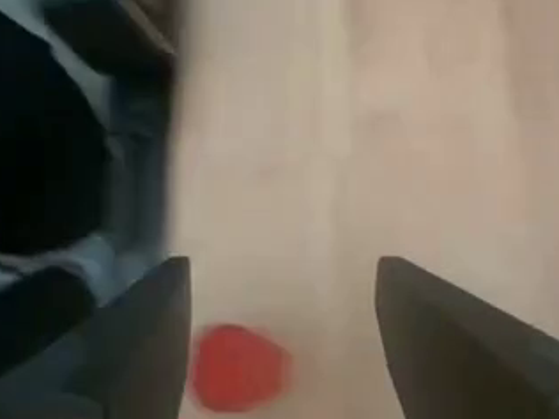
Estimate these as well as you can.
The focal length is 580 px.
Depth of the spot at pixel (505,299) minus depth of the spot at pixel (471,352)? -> Roughly 0.08 m.
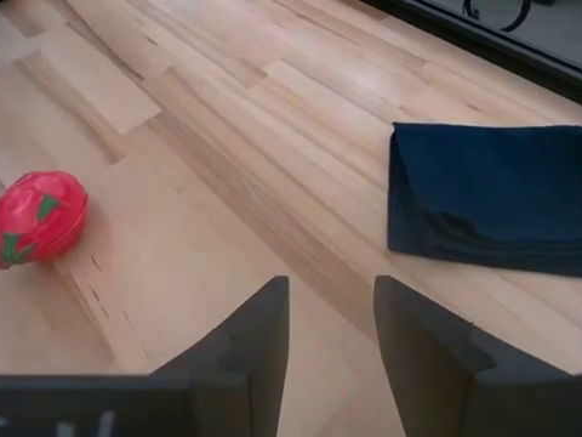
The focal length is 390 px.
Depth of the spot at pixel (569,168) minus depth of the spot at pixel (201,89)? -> Roughly -0.09 m.
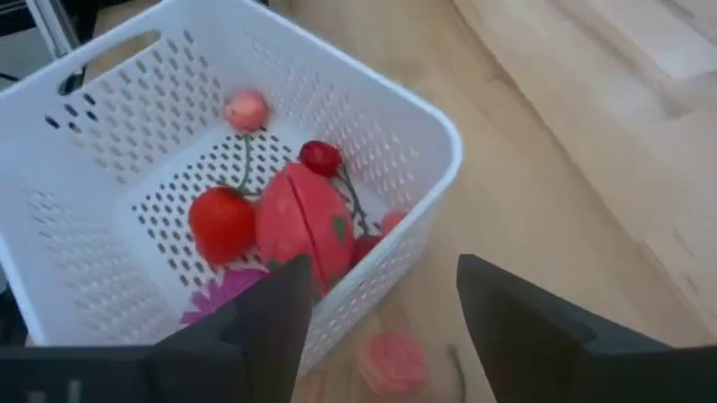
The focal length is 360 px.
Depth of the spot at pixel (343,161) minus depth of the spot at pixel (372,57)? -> Roughly -0.06 m.
